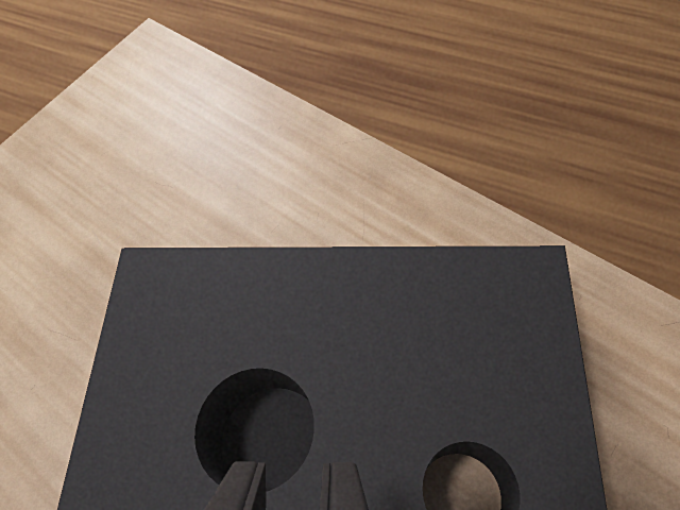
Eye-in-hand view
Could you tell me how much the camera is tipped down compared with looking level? 63 deg
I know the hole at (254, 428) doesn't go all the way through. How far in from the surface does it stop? 3.4 centimetres
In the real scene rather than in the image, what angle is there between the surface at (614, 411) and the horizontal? 0 deg
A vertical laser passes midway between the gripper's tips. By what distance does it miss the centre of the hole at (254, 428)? 3.8 centimetres
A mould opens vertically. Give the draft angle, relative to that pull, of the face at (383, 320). 90 deg
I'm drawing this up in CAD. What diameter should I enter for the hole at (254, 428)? 4.4 centimetres
